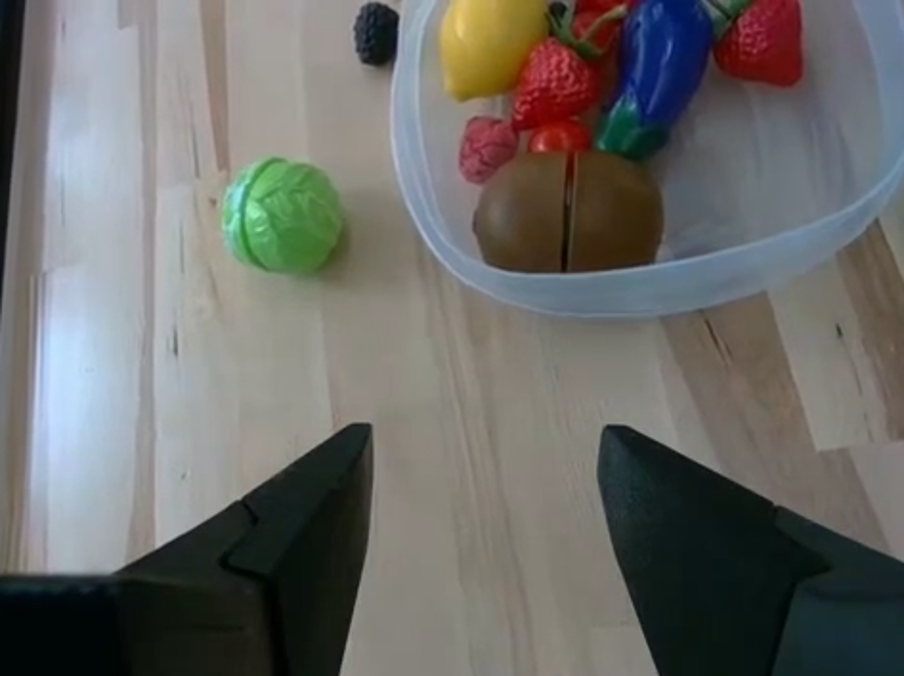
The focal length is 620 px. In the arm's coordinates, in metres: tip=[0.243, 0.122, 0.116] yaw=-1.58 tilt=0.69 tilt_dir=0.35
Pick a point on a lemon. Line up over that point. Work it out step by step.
Lemon: pixel (490, 44)
Going straight down, the gripper lands at: (570, 498)
Gap right in the image ≈ -0.016 m
Gap up in the image ≈ 0.171 m
Image right, in the arm's axes = (cos(yaw), sin(yaw)) = (cos(-1.58), sin(-1.58)) = (-0.009, -1.000)
Image up, in the arm's axes = (-sin(yaw), cos(yaw)) = (1.000, -0.009)
Move = gap right × image right + gap up × image up = -0.016 × (-0.009, -1.000) + 0.171 × (1.000, -0.009) = (0.171, 0.014) m
New position = tip + move = (0.243, 0.122) + (0.171, 0.014) = (0.414, 0.136) m
Length of the move = √(0.171² + 0.014²) = 0.172 m
Lined up before the move (within 0.02 m)? 0.172 ≥ 0.02, so no
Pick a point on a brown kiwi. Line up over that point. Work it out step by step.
Brown kiwi: pixel (570, 212)
Going straight down, the gripper lands at: (570, 498)
Gap right in the image ≈ 0.011 m
Gap up in the image ≈ 0.088 m
Image right, in the arm's axes = (cos(yaw), sin(yaw)) = (cos(-1.58), sin(-1.58)) = (-0.009, -1.000)
Image up, in the arm's axes = (-sin(yaw), cos(yaw)) = (1.000, -0.009)
Move = gap right × image right + gap up × image up = 0.011 × (-0.009, -1.000) + 0.088 × (1.000, -0.009) = (0.088, -0.012) m
New position = tip + move = (0.243, 0.122) + (0.088, -0.012) = (0.331, 0.110) m
Length of the move = √(0.088² + (-0.012)²) = 0.089 m
Lined up before the move (within 0.02 m)? 0.089 ≥ 0.02, so no
